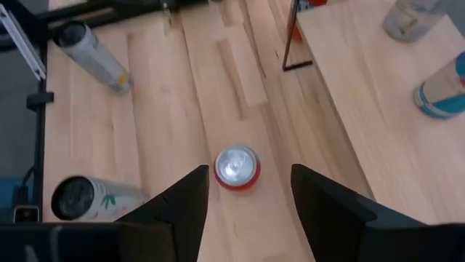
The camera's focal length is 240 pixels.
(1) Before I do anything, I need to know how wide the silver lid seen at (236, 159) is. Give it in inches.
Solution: 2in wide.
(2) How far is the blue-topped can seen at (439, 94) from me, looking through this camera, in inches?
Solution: Close to 10in.
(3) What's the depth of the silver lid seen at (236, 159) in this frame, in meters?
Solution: Somewhere near 0.31m.
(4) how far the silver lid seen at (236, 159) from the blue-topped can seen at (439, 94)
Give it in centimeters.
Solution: It comes to 24cm.
